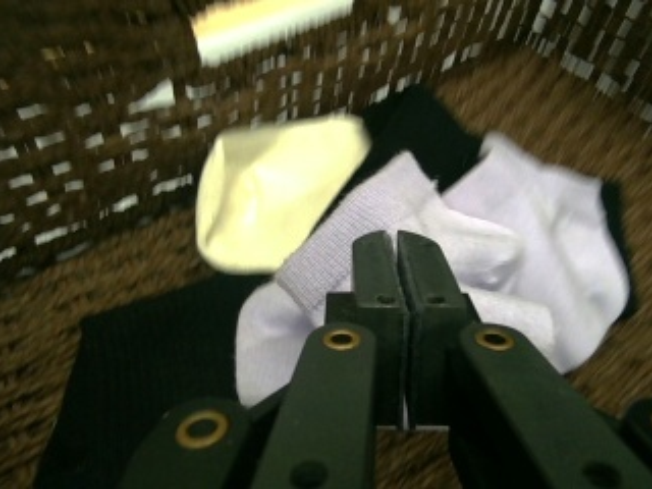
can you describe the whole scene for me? a dark gripper with brass-coloured rings reaches over a brown woven surface with a woven side behind it, like the inside of a basket. white socks, a pale yellow piece of fabric and some black fabric are lying there. the picture is a bit blurry.
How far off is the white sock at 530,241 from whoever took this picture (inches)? 6.4in
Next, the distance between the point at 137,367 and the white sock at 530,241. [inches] 6.0in
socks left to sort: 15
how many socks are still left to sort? there are 15 socks left to sort.
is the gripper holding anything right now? it doesn't look like it's holding anything, its jaws are closed together in front of a white sock.
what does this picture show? it shows a closed gripper above white socks, pale yellow fabric and black fabric in what looks like a brown woven basket.
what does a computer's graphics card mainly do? it mainly handles drawing the images that get shown on the screen.
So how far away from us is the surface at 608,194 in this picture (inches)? 7.9in
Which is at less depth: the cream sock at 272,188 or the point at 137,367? the point at 137,367
